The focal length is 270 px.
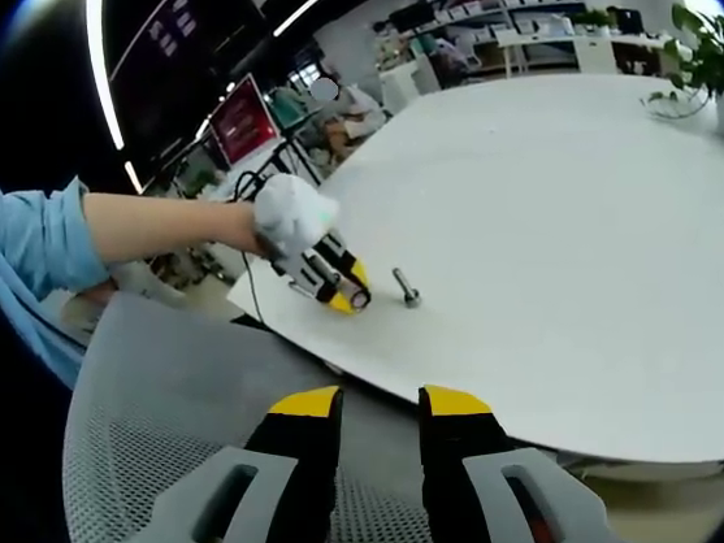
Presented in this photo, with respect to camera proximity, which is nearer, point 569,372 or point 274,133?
point 569,372

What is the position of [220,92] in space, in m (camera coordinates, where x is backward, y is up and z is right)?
(-3.577, 3.104, -2.500)

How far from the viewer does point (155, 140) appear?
140.32 inches

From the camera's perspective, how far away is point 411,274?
1.219 ft

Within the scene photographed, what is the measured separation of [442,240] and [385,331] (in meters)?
0.157

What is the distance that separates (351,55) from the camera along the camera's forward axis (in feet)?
12.171

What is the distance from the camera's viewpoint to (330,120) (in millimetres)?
2506

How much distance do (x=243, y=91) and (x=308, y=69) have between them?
4.502 m

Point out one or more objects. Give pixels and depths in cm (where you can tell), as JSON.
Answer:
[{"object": "stud", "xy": [406, 290], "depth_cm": 32.1}, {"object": "mesh chair seat", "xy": [167, 476]}, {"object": "blue sleeve", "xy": [30, 248]}]

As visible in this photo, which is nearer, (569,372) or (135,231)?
(569,372)

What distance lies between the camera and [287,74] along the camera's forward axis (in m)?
3.889

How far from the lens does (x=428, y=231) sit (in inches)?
16.30

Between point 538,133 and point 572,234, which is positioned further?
point 538,133

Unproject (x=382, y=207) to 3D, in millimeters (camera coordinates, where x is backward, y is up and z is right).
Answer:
(-534, 128, 41)

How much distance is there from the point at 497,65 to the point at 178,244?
495.3 centimetres

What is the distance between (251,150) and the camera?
0.803 m

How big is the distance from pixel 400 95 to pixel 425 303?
3.651 metres

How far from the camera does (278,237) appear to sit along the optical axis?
0.253 m
